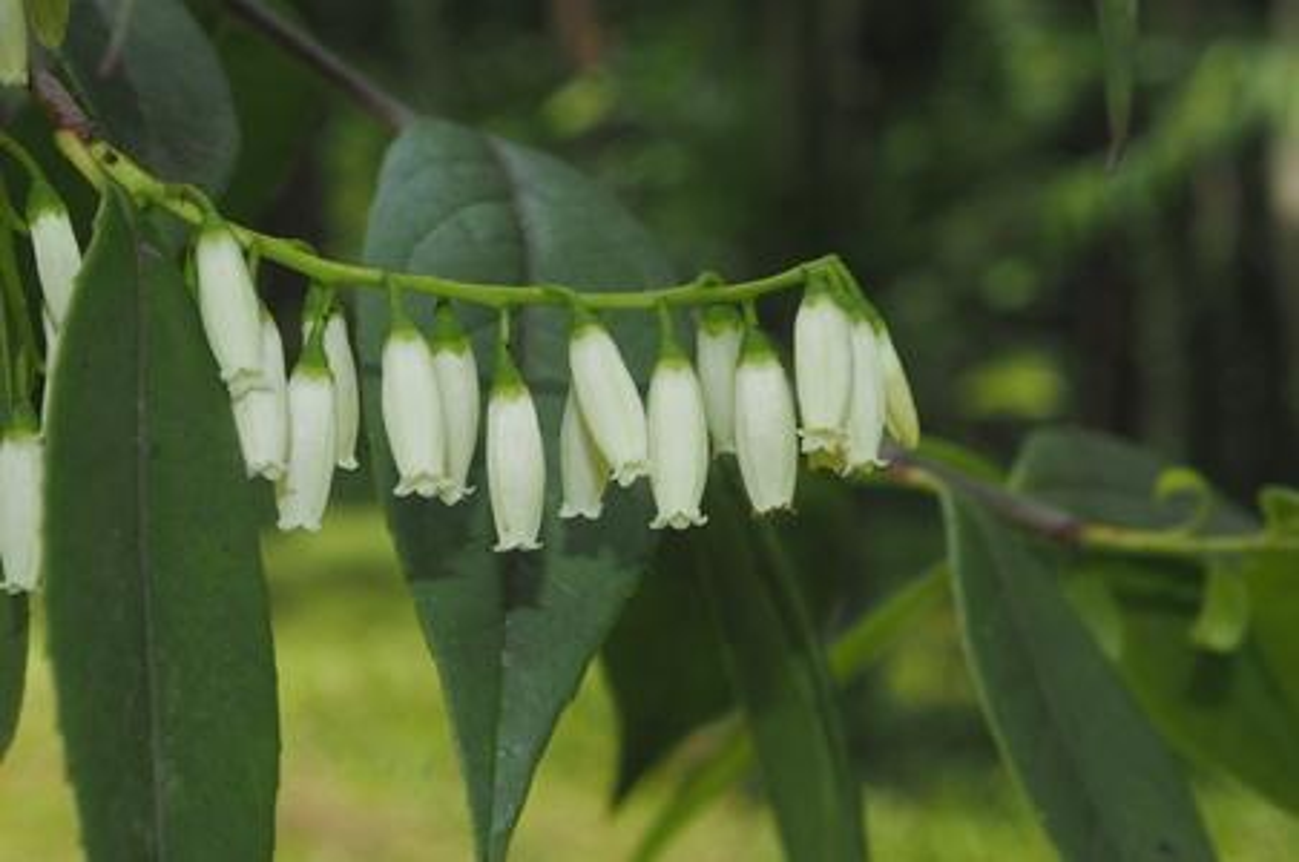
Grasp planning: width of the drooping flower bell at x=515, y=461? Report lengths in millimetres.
4 mm
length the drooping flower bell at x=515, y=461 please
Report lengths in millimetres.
16 mm
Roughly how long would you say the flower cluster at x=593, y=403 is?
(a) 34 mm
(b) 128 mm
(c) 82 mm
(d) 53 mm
d
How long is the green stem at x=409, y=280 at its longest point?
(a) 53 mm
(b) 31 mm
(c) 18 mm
a
